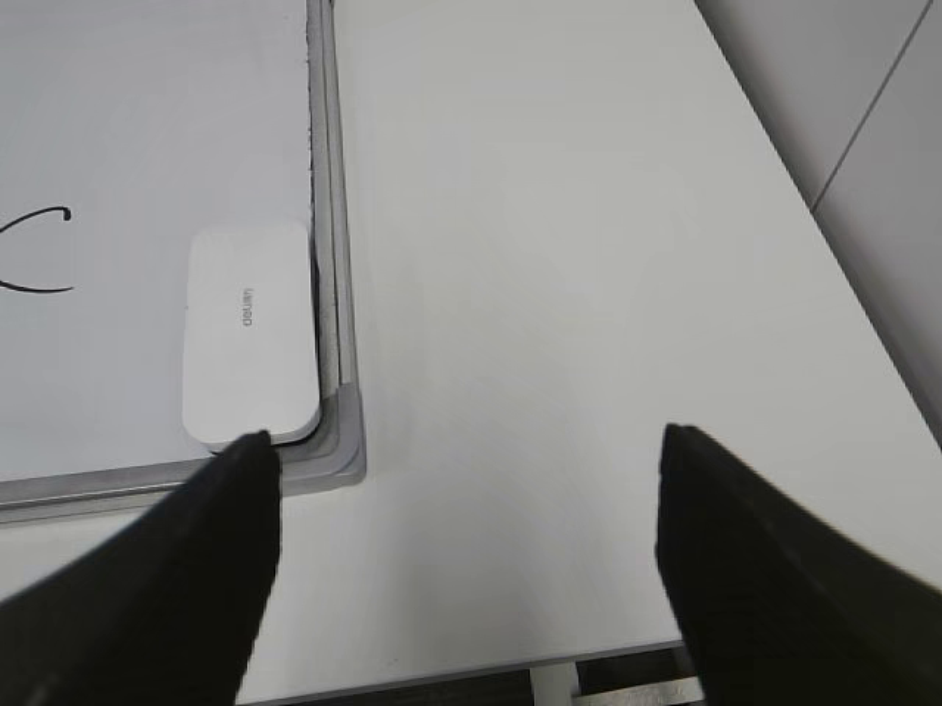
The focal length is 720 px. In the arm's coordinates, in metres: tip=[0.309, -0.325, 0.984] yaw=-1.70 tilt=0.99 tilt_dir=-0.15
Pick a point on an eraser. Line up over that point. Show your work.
Eraser: pixel (248, 334)
Where the gripper would land: (443, 664)
Error right in the picture ≈ -0.097 m
Error up in the picture ≈ 0.147 m
Picture right, in the arm's axes = (cos(yaw), sin(yaw)) = (cos(-1.70), sin(-1.70)) = (-0.129, -0.992)
Picture up, in the arm's axes = (-sin(yaw), cos(yaw)) = (0.992, -0.129)
Move = error right × picture right + error up × picture up = -0.097 × (-0.129, -0.992) + 0.147 × (0.992, -0.129) = (0.158, 0.077) m
Goal = tip + move = (0.309, -0.325) + (0.158, 0.077) = (0.467, -0.248) m
Length of the move = √(0.158² + 0.077²) = 0.176 m
Lined up already (within 0.02 m)? 0.176 ≥ 0.02, so no
